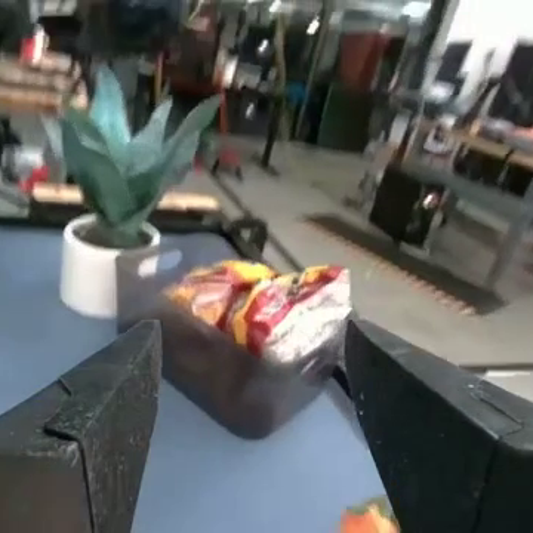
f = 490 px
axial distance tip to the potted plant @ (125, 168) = 338 mm
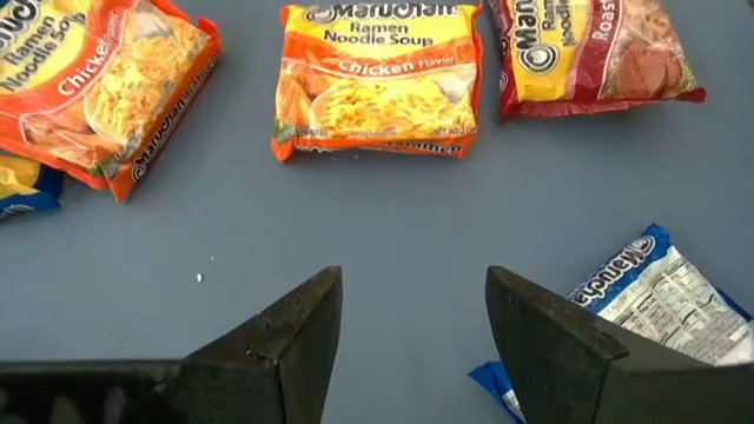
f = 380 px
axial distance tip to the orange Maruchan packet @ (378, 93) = 139 mm
